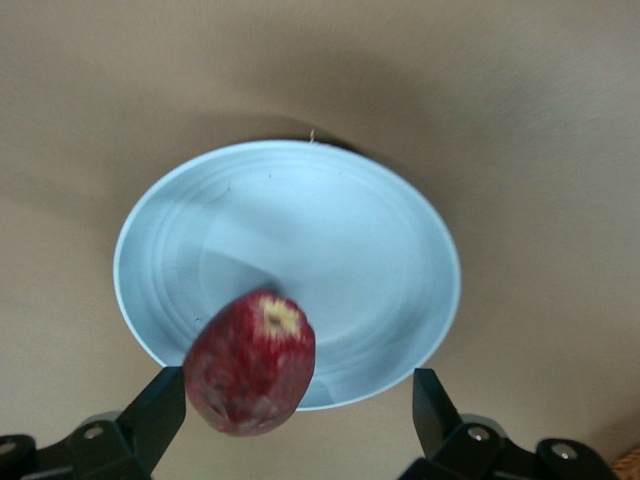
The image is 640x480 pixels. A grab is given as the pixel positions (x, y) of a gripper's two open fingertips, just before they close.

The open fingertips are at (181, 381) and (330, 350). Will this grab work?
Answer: Yes

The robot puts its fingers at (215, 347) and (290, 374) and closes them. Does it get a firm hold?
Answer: No

